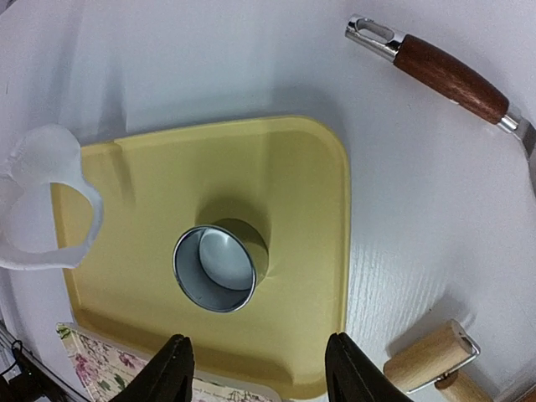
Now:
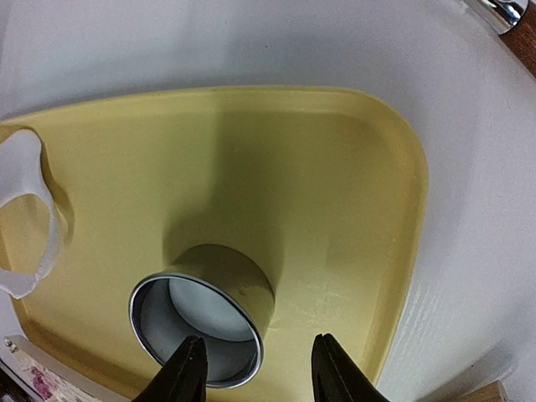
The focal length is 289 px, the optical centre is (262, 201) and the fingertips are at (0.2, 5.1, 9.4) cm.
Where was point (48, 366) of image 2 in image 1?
[96, 339]
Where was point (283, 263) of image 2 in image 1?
[271, 229]
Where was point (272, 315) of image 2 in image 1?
[266, 265]
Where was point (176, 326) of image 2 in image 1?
[201, 278]
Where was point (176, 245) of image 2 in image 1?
[203, 220]
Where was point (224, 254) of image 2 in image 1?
[234, 223]
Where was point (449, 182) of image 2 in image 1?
[372, 165]
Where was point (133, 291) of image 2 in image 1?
[177, 242]
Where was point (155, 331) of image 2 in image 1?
[189, 281]
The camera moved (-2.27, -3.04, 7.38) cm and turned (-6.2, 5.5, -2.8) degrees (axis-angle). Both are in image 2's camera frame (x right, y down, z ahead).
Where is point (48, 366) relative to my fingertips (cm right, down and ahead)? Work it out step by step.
In image 1: (96, 339)
Lens distortion: too large to triangulate
Depth by eye ≈ 18.2 cm
Right of the camera ≈ -19.3 cm
Down from the camera ≈ 14.9 cm
From the fingertips = (right, down, depth) − fingertips = (-19.3, 14.9, 18.2) − (0.2, 5.1, 9.4) = (-19.5, 9.8, 8.8) cm
Would closing now pinch that exact spot? no
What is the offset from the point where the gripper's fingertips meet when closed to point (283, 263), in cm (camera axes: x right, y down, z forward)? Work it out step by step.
In image 1: (271, 229)
Lens distortion: small
With the camera's turn undone = (271, 229) rotated by (6.2, -5.5, 2.8) degrees = (243, 197)
Parallax in y = 197 − 263 = -66 px
Pixels from centre = 197 − 201 = -4 px
Depth = (focal length × move down − pixels from centre × move ahead) / parallax = (289 × (-3.04) − (-4) × 7.38) / (-66) = (-878.56 − (-29.52)) / (-66) = -849.04 / (-66) = 12.9 cm
Right of the camera = (x − centre x) × depth / focal length = (283 − 262) × 12.9 / 289 = 0.9 cm
Down from the camera = (y − centre y) × depth / focal length = (263 − 201) × 12.9 / 289 = 2.8 cm
From the fingertips = (right, down, depth) − fingertips = (0.9, 2.8, 12.9) − (0.2, 5.1, 9.4) = (0.7, -2.3, 3.5) cm
Would closing now pinch that exact spot? no
